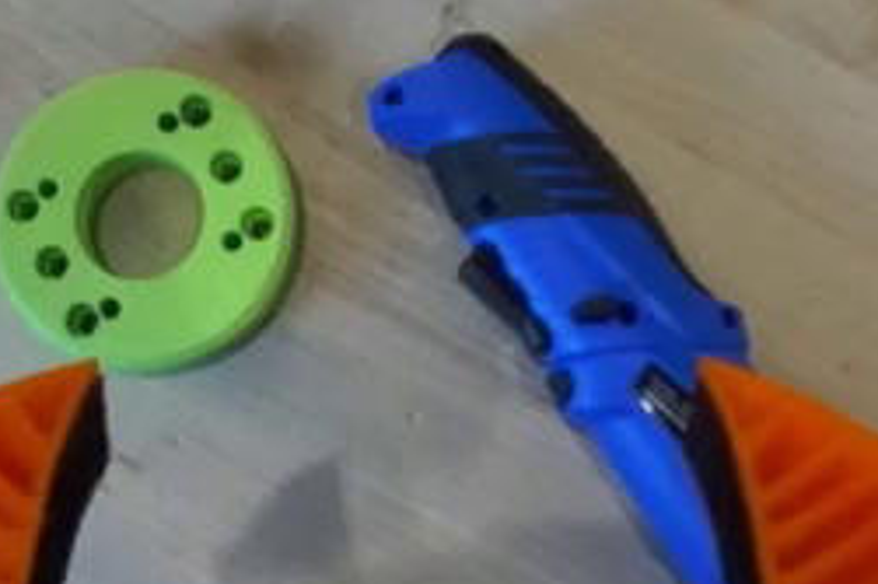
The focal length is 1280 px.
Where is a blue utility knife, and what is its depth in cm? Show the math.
Location: (575, 288)
Opposite edges: (540, 365), (683, 265)
Span in the image = √((683 − 540)² + (365 − 265)²) = 174 px
Real span ≈ 4.6 cm
Depth = focal length × real span ÷ span in the image = 1280 × 4.6 ÷ 174 = 33.8 cm
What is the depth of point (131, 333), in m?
0.362
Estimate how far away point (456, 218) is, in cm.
35.1
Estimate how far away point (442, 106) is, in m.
0.346
